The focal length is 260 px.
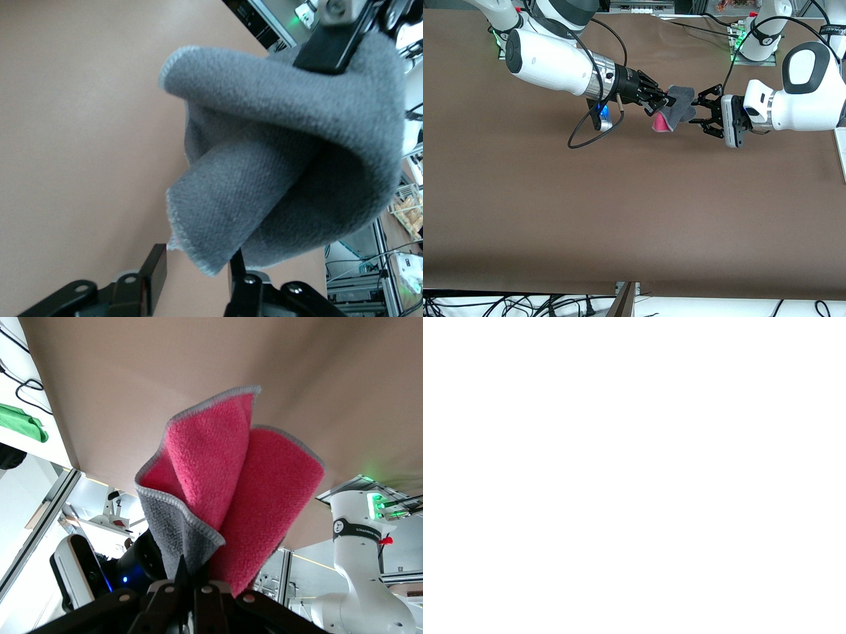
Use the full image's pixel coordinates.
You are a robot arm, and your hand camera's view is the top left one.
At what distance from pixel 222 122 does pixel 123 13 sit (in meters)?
0.787

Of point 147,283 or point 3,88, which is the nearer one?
point 147,283

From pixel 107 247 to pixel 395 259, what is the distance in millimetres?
1583

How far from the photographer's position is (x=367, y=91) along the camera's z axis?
0.101m

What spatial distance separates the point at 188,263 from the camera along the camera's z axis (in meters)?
0.529

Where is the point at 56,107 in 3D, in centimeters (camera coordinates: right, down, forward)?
(-30.5, -10.5, 49.3)

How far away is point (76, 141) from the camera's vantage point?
1.602 feet

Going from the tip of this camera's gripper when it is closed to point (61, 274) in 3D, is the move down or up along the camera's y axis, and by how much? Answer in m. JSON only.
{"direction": "down", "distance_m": 0.109}

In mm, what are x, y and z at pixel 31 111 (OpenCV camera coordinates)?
(-330, -91, 460)

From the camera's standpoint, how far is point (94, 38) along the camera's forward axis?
2.081 ft

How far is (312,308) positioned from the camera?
0.095 meters

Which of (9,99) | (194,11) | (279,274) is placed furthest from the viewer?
(194,11)

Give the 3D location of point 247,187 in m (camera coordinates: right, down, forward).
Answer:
(0.016, 0.012, 0.120)

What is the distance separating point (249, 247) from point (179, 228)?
49mm

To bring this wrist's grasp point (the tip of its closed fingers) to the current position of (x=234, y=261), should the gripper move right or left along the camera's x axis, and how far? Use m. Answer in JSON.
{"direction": "right", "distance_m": 0.022}

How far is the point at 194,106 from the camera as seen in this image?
0.152m

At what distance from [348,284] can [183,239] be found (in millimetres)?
1738

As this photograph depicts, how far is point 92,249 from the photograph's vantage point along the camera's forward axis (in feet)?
1.399

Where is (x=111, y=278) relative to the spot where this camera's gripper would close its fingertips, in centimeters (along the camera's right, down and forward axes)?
(-16.1, 13.3, 26.1)

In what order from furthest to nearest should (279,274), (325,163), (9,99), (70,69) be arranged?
(279,274) > (70,69) > (9,99) > (325,163)

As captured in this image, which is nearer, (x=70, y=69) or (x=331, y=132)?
(x=331, y=132)

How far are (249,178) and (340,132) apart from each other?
0.143ft

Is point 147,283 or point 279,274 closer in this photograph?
point 147,283

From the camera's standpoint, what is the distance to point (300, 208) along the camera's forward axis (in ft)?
0.435

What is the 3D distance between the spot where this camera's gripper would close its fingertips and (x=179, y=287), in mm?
382

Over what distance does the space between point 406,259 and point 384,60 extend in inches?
72.38

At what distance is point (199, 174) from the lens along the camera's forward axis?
0.130m
